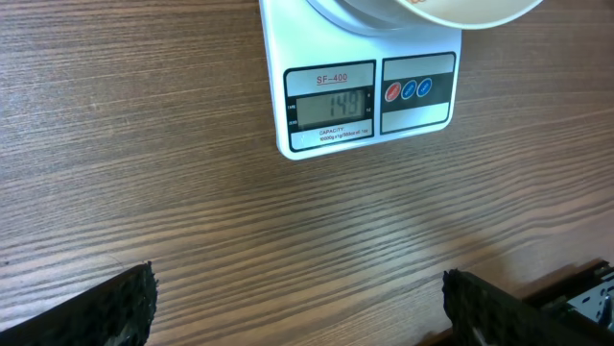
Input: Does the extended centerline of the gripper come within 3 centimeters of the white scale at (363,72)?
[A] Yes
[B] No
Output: [B] No
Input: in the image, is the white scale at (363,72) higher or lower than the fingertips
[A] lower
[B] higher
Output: [B] higher
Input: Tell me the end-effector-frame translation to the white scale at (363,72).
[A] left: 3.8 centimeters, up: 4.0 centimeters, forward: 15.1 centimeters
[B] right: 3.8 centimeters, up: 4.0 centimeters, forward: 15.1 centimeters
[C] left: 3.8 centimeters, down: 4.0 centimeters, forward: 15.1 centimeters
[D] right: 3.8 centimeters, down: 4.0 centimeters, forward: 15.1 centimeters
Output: [B] right: 3.8 centimeters, up: 4.0 centimeters, forward: 15.1 centimeters
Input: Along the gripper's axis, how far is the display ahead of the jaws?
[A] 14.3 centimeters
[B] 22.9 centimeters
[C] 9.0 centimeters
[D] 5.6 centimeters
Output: [A] 14.3 centimeters
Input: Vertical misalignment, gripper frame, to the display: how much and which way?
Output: up: 1.9 centimeters
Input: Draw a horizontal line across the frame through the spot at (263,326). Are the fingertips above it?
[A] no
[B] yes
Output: [B] yes
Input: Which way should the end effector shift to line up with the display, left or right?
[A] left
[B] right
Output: [B] right
